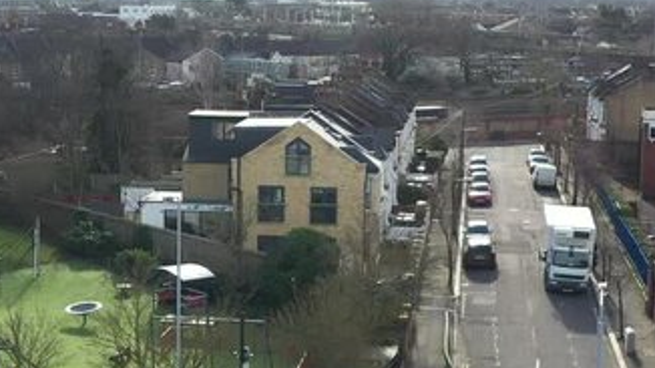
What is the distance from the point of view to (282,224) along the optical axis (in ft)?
164

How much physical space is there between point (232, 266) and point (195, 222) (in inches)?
164

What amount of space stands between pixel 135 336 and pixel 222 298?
9760mm

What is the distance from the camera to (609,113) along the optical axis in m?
71.4

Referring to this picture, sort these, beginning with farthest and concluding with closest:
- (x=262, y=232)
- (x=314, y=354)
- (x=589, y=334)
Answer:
1. (x=262, y=232)
2. (x=589, y=334)
3. (x=314, y=354)

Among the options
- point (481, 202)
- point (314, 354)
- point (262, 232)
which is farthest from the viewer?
point (481, 202)

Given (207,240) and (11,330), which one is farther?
(207,240)

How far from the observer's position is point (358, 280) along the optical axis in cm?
3921

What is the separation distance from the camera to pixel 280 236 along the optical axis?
49.7 metres

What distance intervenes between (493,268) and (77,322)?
52.0 ft

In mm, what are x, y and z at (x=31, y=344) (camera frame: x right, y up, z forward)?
(-8022, -4354, 36183)

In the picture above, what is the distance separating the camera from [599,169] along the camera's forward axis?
6505 centimetres

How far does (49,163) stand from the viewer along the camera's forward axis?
62730 millimetres

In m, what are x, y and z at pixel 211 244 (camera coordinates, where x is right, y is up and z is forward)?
(-4.16, -2.17, 48.74)

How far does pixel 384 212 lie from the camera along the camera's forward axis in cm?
5414

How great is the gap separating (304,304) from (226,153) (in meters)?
15.5

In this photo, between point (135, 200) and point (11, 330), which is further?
point (135, 200)

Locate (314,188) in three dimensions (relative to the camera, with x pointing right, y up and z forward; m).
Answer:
(-0.48, -0.15, 49.61)

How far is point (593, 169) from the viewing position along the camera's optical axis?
63.6 metres

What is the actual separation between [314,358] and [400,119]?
33294 mm

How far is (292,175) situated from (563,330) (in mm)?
12170

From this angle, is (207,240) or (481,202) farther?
(481,202)

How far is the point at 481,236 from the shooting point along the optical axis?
169ft
